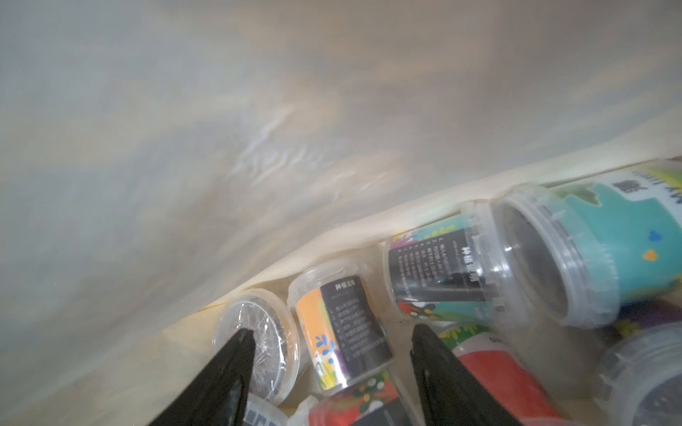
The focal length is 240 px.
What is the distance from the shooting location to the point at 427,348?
81mm

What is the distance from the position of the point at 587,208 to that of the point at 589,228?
1.1cm

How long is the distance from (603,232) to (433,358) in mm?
98

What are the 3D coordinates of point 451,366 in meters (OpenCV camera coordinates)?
(0.035, 0.044, 0.071)

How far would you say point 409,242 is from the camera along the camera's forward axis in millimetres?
165

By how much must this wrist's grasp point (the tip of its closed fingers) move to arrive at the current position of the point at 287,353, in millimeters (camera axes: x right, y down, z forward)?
(-34, 48, 77)

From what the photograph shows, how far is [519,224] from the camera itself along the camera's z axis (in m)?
0.128

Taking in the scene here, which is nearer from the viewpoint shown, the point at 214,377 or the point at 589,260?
the point at 214,377

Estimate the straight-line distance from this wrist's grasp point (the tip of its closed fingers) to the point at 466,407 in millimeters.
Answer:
48

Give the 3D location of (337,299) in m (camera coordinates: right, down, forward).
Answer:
(0.003, 0.059, 0.164)

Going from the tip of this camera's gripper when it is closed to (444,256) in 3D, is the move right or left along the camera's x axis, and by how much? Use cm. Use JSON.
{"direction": "right", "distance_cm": 6.7}

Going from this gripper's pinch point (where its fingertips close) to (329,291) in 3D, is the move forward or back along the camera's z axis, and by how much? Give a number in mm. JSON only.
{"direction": "forward", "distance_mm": 72}

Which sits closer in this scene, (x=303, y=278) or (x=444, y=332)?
(x=444, y=332)

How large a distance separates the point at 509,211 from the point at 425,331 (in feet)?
0.293

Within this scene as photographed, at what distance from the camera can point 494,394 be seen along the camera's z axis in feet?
0.379

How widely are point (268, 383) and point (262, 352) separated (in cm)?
1.9

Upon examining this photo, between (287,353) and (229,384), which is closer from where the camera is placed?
(229,384)

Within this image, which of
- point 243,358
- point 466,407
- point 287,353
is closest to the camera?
point 466,407

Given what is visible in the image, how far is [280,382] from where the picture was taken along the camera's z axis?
0.169 m

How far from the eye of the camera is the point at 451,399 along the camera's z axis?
0.066 metres

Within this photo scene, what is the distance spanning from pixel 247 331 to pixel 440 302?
0.366ft

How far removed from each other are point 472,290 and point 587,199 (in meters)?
0.068

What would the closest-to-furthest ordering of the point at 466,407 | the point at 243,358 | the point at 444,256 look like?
the point at 466,407 < the point at 243,358 < the point at 444,256

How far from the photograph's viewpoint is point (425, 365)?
0.273 feet

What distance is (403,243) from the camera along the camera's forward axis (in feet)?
0.550

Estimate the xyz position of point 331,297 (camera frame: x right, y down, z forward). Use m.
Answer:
(-0.002, 0.058, 0.165)

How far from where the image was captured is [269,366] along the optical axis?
0.172 m
